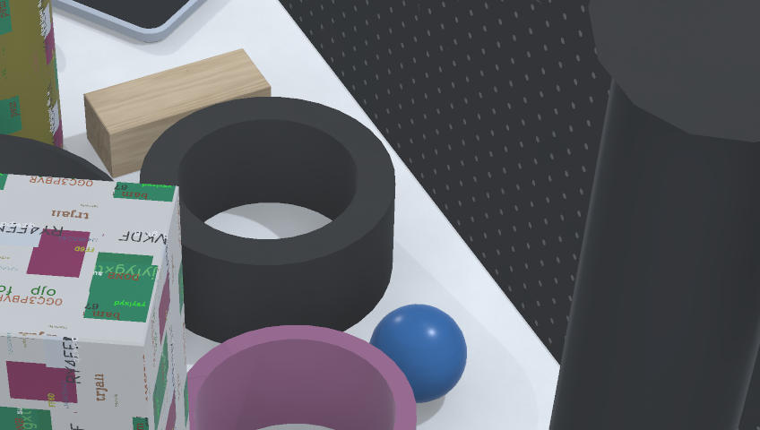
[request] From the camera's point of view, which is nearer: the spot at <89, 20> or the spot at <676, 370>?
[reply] The spot at <676, 370> is the nearer one.
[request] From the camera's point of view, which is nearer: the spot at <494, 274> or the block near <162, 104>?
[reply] The block near <162, 104> is the nearer one.
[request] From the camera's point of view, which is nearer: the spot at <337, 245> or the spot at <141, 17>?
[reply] The spot at <337, 245> is the nearer one.
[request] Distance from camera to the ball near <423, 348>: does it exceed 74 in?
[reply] no
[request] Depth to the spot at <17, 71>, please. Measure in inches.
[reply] 39.9 in, roughly.
